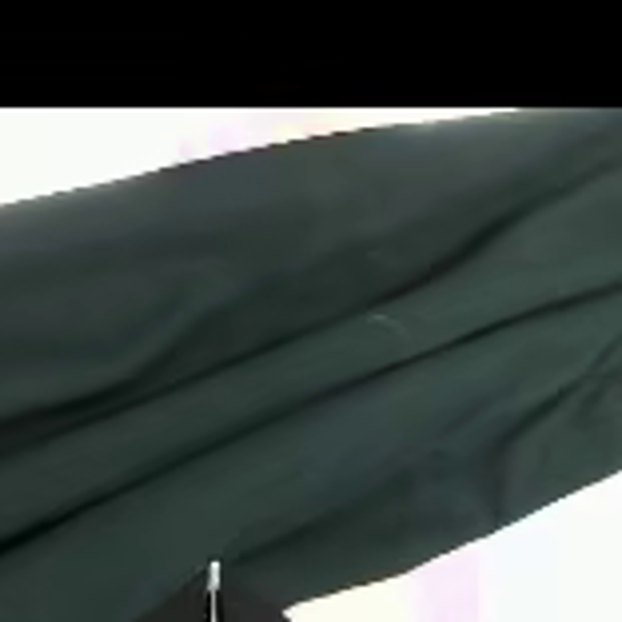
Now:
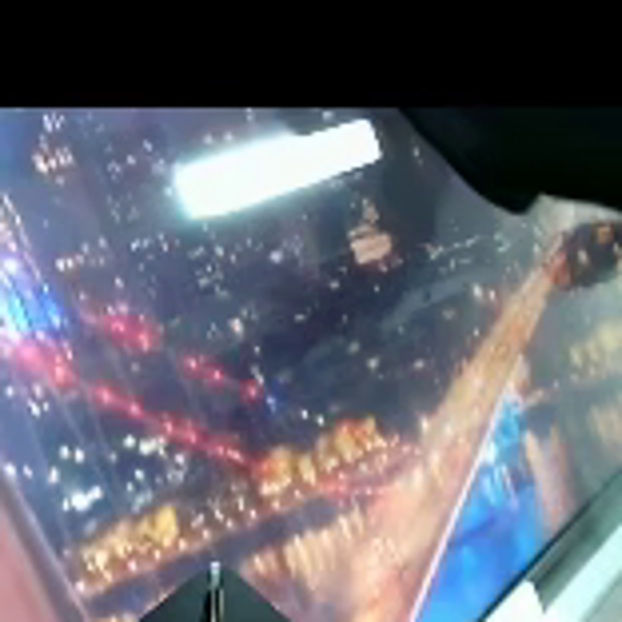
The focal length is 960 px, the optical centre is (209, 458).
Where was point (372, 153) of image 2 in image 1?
out of view
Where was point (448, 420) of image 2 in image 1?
out of view
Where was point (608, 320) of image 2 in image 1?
out of view
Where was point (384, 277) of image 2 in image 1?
out of view
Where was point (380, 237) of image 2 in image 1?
out of view
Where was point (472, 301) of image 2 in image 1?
out of view
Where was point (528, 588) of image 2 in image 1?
out of view
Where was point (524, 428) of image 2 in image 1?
out of view
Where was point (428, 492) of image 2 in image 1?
out of view
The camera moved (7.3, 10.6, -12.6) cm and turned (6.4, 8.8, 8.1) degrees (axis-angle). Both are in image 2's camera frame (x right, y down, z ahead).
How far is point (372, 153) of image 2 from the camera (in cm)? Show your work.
Match in image 1: out of view, so can't triangulate
Depth ≈ 80.8 cm
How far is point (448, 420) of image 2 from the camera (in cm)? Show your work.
Match in image 1: out of view, so can't triangulate
Depth ≈ 83.4 cm
